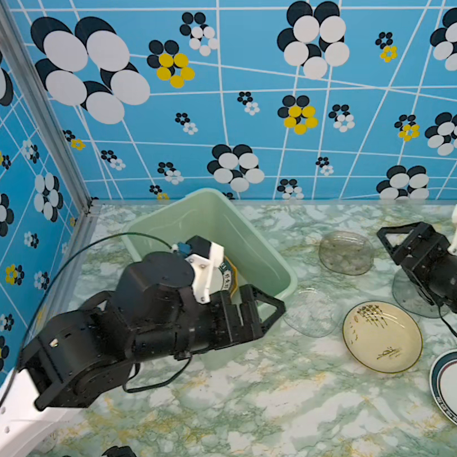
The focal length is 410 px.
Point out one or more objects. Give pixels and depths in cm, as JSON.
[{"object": "clear glass plate", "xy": [348, 252], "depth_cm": 111.4}]
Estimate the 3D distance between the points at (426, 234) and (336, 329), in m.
0.459
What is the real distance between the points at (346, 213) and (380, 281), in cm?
23.9
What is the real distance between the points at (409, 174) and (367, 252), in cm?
28.1
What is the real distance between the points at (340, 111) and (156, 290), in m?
0.810
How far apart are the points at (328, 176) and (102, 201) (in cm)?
68.8
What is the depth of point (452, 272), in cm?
51.8
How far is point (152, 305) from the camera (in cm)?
40.6
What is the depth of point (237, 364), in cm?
91.6
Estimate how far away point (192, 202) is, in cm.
97.6
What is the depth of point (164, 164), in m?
1.172
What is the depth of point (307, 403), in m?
0.864
